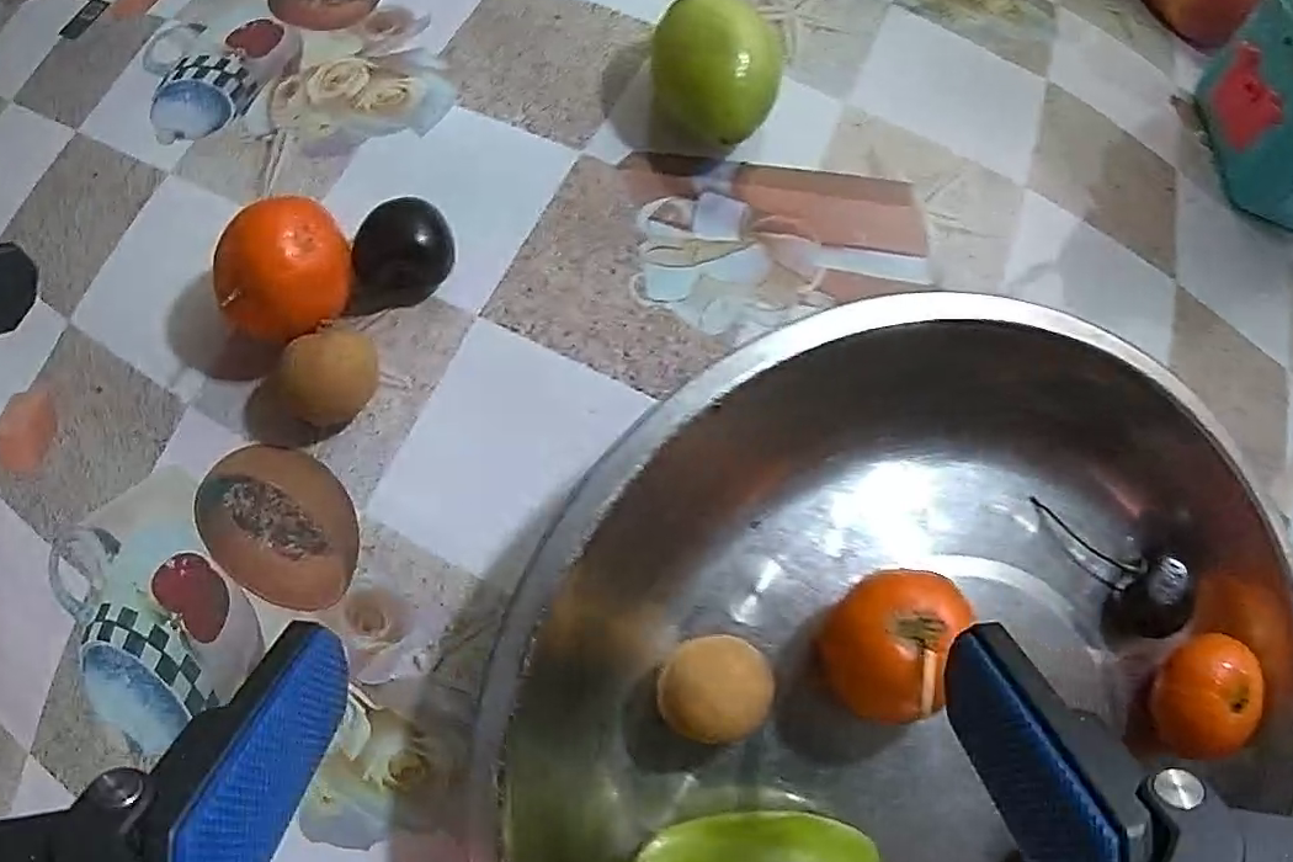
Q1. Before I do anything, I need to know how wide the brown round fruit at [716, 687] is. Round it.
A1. 0.03 meters

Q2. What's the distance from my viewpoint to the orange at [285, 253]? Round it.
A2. 0.17 meters

